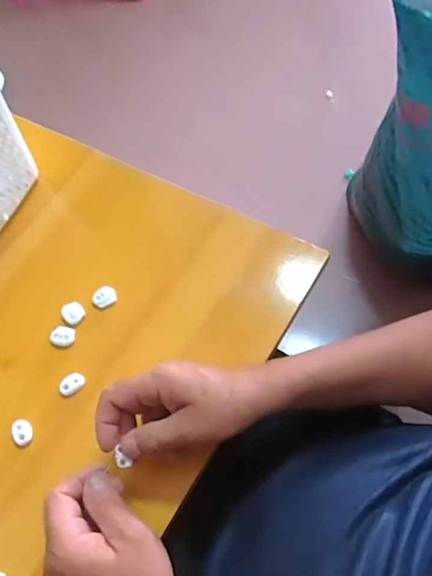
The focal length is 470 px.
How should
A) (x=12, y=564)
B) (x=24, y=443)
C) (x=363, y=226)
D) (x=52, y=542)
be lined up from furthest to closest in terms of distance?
1. (x=363, y=226)
2. (x=24, y=443)
3. (x=12, y=564)
4. (x=52, y=542)

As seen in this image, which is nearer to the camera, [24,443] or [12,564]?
[12,564]

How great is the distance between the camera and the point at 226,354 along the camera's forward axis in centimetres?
63.3

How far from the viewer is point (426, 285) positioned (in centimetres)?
101.6

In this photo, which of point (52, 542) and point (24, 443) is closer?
point (52, 542)

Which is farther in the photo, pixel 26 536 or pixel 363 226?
pixel 363 226

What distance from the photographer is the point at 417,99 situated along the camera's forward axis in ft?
2.008

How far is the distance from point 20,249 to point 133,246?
120mm

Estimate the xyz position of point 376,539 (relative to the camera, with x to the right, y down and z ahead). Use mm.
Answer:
(97, 152, 253)

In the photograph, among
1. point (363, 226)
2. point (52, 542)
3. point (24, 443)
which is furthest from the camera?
point (363, 226)

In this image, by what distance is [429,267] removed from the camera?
3.296ft

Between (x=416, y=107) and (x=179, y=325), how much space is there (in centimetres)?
41.1

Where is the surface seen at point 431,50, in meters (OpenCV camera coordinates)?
(0.249, -0.261, 0.563)

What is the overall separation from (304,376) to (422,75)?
430 mm

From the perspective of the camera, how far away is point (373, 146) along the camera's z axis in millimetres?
897

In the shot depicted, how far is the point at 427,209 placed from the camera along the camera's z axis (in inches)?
29.98

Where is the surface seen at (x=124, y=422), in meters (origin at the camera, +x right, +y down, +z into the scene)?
(-0.072, 0.113, 0.384)

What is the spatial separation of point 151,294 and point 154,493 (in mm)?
265

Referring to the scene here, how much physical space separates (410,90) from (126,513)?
22.76 inches

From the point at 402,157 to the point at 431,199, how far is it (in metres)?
0.083

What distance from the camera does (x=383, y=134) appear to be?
893 millimetres

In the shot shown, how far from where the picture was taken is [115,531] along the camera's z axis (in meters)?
0.311

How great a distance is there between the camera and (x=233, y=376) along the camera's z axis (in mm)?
363
